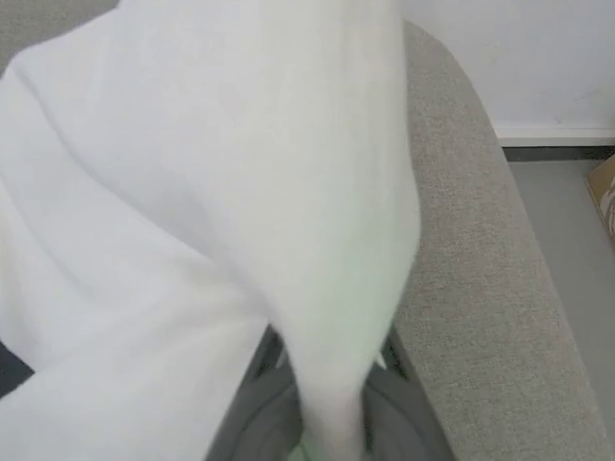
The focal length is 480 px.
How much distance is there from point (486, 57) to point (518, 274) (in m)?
0.360

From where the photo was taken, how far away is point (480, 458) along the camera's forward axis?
0.199m

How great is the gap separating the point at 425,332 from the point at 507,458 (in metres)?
0.064

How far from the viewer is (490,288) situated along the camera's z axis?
0.790ft

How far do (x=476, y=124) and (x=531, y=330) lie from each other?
141mm

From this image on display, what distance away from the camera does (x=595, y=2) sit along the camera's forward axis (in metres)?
0.468

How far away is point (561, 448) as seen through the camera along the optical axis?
8.34 inches

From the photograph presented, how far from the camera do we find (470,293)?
0.773 feet

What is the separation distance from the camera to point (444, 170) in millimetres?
275

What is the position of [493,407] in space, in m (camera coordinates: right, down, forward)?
(0.083, 0.080, 0.210)

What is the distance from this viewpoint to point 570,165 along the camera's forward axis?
0.752 m

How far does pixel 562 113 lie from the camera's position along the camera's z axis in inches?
25.99

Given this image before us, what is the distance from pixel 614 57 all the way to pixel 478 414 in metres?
0.537

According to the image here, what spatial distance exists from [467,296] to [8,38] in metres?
0.263

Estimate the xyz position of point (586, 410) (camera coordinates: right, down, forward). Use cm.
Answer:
(13.6, 8.8, 22.6)

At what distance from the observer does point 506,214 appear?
0.271 meters

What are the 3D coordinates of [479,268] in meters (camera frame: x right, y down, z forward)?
(0.088, 0.020, 0.245)
